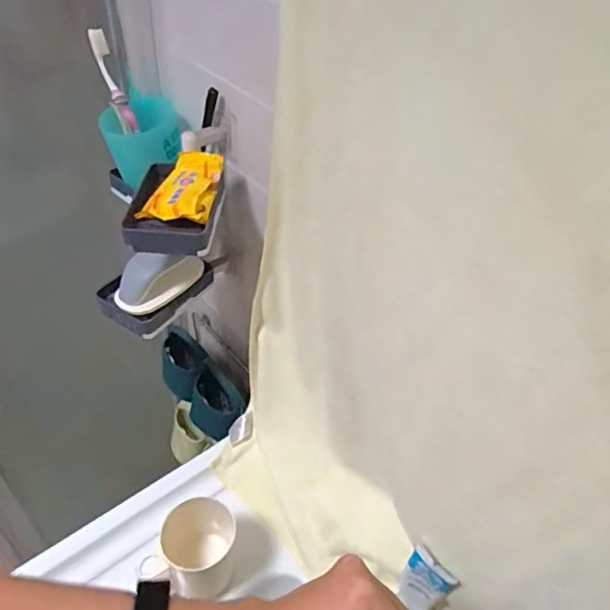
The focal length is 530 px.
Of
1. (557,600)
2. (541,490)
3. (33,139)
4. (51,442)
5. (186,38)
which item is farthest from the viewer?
(51,442)

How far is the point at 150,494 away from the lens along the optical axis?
27.34 inches

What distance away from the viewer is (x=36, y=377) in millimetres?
1186

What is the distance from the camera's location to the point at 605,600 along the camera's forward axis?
1.190ft

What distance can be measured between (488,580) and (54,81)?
837 millimetres

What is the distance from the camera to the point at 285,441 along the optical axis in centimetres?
69.1

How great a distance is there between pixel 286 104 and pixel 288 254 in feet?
0.56

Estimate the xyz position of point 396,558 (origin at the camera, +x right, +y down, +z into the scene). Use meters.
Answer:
(0.108, 0.295, 0.620)

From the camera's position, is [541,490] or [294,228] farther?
[294,228]

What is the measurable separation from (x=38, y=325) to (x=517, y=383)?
1.08 meters

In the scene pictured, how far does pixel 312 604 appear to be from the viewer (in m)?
0.34

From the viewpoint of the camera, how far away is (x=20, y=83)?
2.502 ft

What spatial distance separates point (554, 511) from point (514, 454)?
1.72 inches

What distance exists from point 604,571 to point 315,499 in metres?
0.39

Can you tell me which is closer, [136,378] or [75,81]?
[75,81]

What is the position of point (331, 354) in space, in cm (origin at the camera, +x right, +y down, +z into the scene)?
(2.8, 5.3, 56.6)

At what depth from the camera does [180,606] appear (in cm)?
34.4

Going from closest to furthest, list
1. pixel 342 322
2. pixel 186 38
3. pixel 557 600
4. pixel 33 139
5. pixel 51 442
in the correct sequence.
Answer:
pixel 557 600 < pixel 342 322 < pixel 186 38 < pixel 33 139 < pixel 51 442

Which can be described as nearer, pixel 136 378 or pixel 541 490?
pixel 541 490

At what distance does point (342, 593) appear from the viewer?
0.33 meters

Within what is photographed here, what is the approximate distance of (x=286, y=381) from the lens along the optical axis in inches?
26.17

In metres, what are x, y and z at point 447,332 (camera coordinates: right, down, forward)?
(0.099, 0.019, 0.364)

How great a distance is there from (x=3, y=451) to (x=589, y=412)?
50.51 inches
